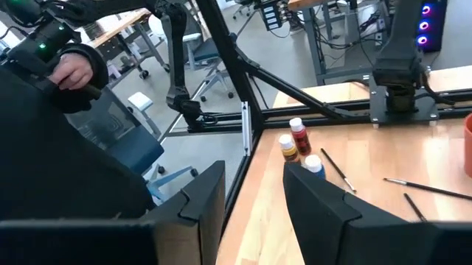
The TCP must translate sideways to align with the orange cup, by 35.7 centimetres right.
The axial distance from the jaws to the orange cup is 26.0 centimetres.
